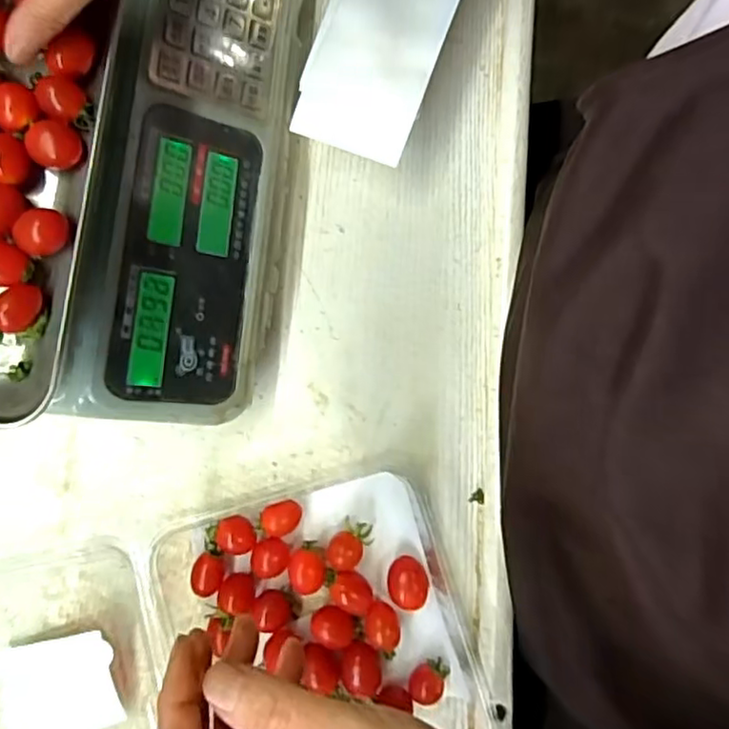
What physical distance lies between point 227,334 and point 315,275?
0.274 feet

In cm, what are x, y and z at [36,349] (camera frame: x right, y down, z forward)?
(-16.8, -0.8, 30.1)

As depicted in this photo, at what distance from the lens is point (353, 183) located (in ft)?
1.43

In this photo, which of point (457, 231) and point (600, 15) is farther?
point (600, 15)

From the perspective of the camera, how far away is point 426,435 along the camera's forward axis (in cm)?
44.8

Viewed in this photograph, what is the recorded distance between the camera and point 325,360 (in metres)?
0.44

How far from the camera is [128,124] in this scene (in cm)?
33.1

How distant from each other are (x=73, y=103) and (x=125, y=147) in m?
0.05

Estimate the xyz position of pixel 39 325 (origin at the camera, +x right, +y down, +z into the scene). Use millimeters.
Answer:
(-163, -20, 292)

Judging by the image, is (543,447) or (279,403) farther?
(279,403)

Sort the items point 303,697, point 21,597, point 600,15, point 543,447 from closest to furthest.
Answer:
point 303,697 < point 543,447 < point 21,597 < point 600,15

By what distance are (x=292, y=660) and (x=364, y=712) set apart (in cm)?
17.8

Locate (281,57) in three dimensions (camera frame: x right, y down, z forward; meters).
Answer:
(-0.058, -0.213, 0.398)

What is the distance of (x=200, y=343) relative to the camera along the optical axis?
37.9 cm

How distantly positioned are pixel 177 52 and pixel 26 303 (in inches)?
7.20

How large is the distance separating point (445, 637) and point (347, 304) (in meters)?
0.21

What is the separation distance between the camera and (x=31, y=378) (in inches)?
11.70

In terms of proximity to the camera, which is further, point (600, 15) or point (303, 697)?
point (600, 15)

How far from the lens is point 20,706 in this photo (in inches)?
16.59

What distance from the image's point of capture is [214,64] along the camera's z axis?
1.201 ft

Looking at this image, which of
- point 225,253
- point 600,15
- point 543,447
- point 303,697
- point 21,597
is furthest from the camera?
point 600,15

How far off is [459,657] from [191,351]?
0.24 meters

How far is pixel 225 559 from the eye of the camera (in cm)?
42.2
